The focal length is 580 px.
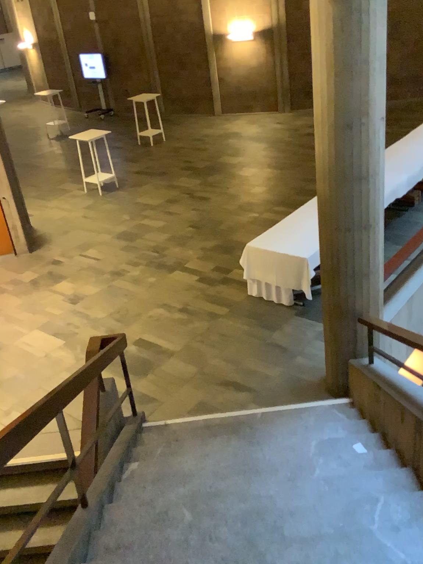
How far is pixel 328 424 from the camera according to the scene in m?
4.75

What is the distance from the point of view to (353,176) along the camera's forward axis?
4.45 m

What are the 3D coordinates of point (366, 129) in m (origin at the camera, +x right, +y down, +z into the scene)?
(1.16, -1.14, 4.29)

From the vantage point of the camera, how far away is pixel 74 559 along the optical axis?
311 cm

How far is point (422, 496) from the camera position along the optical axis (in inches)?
130

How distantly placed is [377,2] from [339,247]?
1.84 meters

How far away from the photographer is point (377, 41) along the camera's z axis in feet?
13.2

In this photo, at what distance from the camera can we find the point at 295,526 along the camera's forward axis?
122 inches

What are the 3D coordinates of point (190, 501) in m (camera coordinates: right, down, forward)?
(-0.13, 1.33, 3.60)

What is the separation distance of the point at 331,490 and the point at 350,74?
2793mm

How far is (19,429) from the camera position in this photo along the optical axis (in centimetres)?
254

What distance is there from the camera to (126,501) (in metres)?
3.72

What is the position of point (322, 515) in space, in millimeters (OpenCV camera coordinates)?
(598, 1253, 3197)

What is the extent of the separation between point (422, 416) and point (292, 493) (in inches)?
34.7

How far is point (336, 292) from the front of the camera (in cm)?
493
